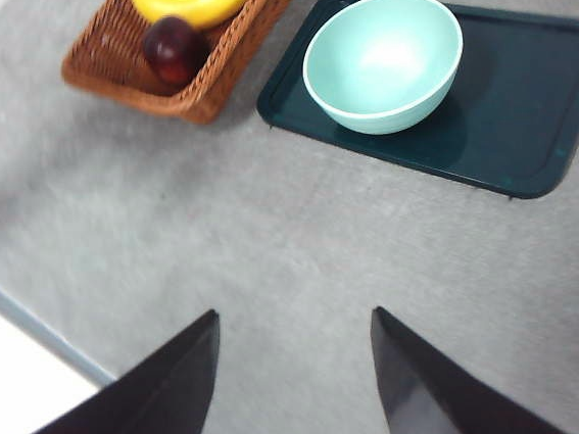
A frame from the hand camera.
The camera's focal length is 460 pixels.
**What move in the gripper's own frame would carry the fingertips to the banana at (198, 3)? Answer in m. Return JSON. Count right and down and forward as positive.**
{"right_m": -0.097, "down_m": -0.101, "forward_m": 0.416}

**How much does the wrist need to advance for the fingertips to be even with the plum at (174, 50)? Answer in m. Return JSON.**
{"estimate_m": 0.361}

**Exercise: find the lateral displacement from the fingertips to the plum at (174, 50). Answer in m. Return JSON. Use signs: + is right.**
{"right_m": -0.113}

